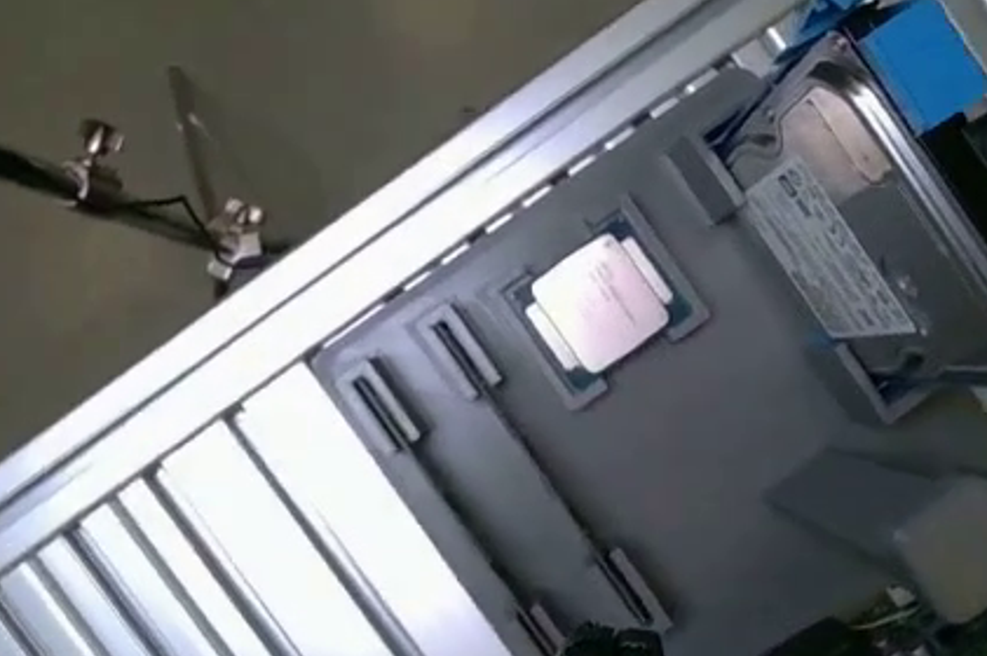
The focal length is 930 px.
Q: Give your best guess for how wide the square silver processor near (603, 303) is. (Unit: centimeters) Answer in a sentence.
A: The physical width of the square silver processor near (603, 303) comes out to 5.0 centimeters.
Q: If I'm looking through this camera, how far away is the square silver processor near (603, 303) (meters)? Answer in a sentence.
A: The camera is separated from the square silver processor near (603, 303) by 0.344 meters.
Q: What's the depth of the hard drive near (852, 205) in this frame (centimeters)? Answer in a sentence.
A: The camera is separated from the hard drive near (852, 205) by 25.0 centimeters.
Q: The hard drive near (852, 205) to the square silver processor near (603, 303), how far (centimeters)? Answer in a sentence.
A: As the crow flies, the hard drive near (852, 205) to the square silver processor near (603, 303) is 11.3 centimeters.
